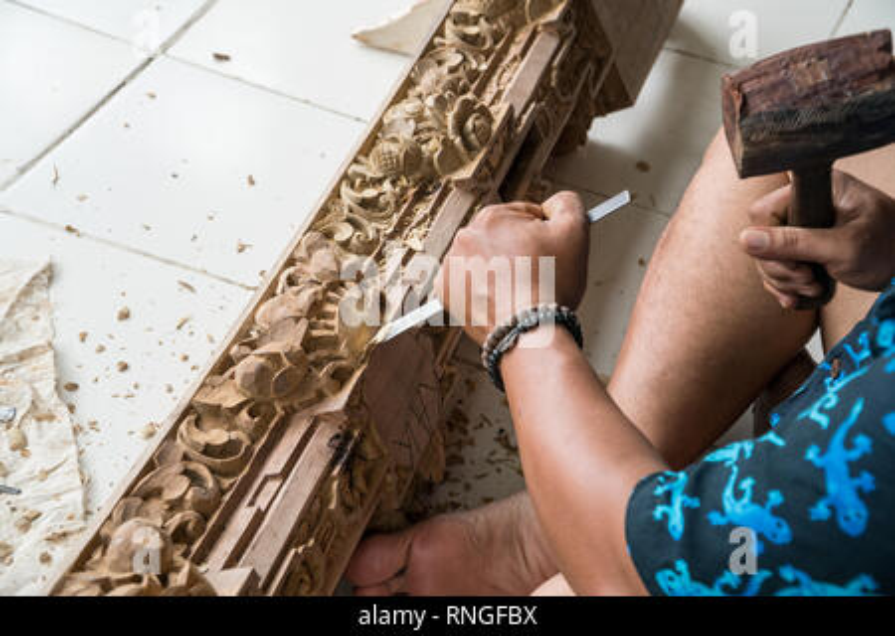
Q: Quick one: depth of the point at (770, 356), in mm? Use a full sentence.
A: Seen from the camera, the point at (770, 356) lies at a depth of 1080 millimetres.
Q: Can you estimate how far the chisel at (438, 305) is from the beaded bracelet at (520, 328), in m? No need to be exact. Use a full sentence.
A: The distance separating the beaded bracelet at (520, 328) and the chisel at (438, 305) is roughly 0.11 metres.
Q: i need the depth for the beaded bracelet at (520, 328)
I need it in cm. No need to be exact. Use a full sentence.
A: The distance between the lens and the beaded bracelet at (520, 328) is 90 centimetres.
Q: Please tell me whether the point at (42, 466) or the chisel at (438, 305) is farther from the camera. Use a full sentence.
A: Looking at the point at (42, 466) and the chisel at (438, 305), the one further back is the point at (42, 466).
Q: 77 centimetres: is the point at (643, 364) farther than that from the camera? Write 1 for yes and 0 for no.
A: 1
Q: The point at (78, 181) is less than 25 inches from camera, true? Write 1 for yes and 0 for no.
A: 0
